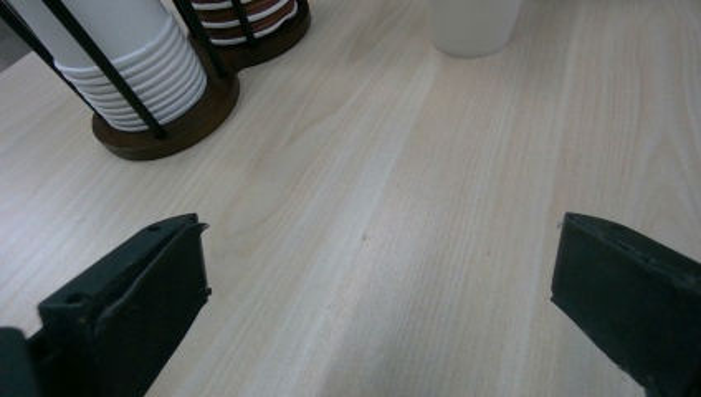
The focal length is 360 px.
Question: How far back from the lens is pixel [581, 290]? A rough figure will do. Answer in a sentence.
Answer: Seen from the camera, pixel [581, 290] lies at a depth of 3 in.

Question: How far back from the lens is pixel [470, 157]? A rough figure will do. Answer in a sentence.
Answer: Seen from the camera, pixel [470, 157] lies at a depth of 8 in.

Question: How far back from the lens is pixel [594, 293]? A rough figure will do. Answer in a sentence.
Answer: Seen from the camera, pixel [594, 293] lies at a depth of 3 in.

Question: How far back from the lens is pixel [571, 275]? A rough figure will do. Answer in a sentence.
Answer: Seen from the camera, pixel [571, 275] lies at a depth of 3 in.

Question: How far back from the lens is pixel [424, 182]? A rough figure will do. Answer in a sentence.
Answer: Seen from the camera, pixel [424, 182] lies at a depth of 8 in.

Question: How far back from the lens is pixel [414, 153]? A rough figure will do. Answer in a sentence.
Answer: Seen from the camera, pixel [414, 153] lies at a depth of 8 in.

